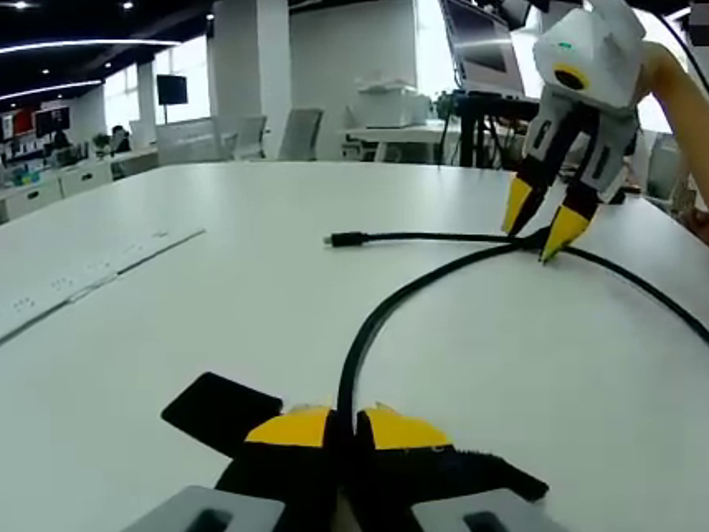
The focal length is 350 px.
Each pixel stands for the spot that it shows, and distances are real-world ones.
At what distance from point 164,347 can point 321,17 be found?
5.286 meters

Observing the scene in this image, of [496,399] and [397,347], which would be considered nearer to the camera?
[496,399]

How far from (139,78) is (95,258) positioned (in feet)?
23.577

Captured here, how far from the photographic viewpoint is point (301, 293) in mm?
227

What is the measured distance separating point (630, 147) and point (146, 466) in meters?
0.336

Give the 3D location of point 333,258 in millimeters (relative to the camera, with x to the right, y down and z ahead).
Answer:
(-17, -6, 278)

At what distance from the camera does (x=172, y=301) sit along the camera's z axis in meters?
0.218

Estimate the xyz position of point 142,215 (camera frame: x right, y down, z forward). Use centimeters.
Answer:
(-29.6, -6.7, 42.2)

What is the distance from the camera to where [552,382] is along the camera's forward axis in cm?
13.9

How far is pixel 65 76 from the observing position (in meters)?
4.291

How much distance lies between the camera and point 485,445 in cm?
11.4

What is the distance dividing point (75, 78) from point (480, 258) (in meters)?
8.012

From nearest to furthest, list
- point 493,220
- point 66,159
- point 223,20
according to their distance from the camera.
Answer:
point 493,220 < point 66,159 < point 223,20

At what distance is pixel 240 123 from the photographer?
292.2 cm

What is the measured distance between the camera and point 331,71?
4323 mm

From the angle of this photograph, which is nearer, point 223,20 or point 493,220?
point 493,220

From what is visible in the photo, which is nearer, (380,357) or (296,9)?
(380,357)

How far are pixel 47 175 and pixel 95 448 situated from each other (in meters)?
2.472

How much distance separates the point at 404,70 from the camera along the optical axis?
401.4cm

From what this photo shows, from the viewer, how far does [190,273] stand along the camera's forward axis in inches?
10.24

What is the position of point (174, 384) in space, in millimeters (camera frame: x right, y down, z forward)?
(-86, 58, 146)

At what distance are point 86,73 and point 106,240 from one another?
7645 millimetres

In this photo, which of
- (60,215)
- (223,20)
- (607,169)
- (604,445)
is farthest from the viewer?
(223,20)
